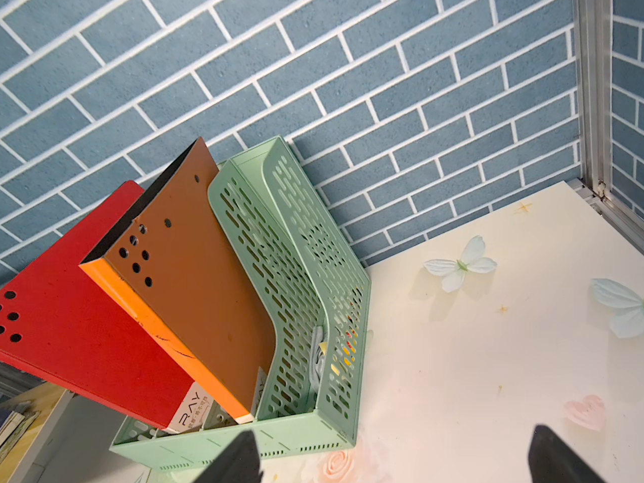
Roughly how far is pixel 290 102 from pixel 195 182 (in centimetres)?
16.7

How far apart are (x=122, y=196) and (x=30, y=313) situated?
168mm

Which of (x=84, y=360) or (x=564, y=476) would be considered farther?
(x=84, y=360)

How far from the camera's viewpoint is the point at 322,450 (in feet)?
1.392

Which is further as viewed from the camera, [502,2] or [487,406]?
[502,2]

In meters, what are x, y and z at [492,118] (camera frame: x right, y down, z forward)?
(0.261, -0.175, 0.479)

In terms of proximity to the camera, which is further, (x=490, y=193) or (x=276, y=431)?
(x=490, y=193)

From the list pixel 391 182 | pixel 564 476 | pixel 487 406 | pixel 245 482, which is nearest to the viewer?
pixel 564 476

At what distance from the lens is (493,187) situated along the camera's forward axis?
1.778 feet

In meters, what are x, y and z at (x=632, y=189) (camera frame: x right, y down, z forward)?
(0.474, -0.075, 0.442)

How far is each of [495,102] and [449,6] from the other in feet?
0.460

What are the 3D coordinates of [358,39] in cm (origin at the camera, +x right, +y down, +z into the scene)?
(4.9, -23.8, 42.9)

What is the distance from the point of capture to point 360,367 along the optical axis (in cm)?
47.7

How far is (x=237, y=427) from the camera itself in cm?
41.2

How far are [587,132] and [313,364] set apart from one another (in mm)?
538

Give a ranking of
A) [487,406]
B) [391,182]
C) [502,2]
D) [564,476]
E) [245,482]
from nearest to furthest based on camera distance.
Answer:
[564,476] < [245,482] < [487,406] < [502,2] < [391,182]

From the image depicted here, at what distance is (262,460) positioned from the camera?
1.535 feet

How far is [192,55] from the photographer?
457 millimetres

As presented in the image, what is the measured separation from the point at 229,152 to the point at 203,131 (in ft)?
0.134

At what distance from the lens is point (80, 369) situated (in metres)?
0.424

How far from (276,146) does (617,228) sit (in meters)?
0.490

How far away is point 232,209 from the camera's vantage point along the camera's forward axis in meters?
0.461

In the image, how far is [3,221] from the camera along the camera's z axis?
608 mm
